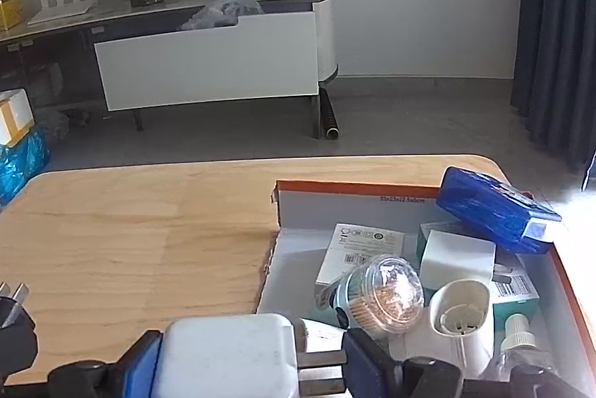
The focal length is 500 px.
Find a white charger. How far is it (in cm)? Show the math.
Position in the image: (226, 384)
Edge pixels: (152, 392), (298, 384)
Span in the image = sqrt((298 - 152)**2 + (392 - 384)**2) = 146 px
Real span ~ 3.3 cm
Distance from the camera = focal length * real span / span in the image = 500 * 3.3 / 146 = 11.3 cm
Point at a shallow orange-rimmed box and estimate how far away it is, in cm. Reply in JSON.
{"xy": [296, 251], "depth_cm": 40.6}
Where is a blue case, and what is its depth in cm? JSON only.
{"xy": [497, 207], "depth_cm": 30.5}
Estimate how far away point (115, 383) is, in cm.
9.4
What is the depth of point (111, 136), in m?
1.57
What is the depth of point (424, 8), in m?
1.48
